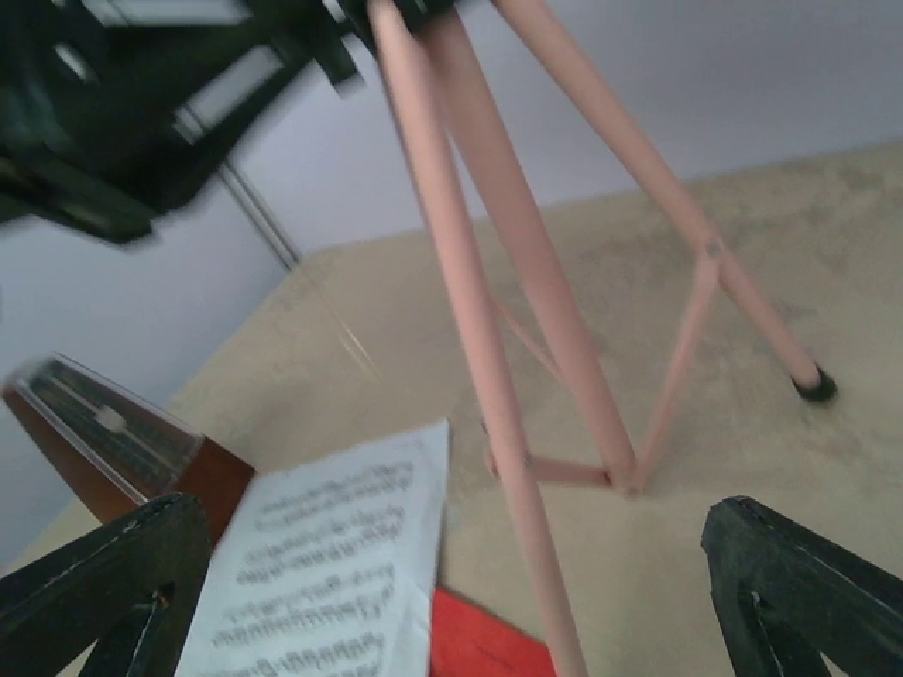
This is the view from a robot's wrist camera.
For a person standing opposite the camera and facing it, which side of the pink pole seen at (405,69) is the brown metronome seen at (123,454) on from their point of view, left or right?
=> right
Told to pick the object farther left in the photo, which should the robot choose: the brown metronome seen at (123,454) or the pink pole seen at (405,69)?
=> the brown metronome
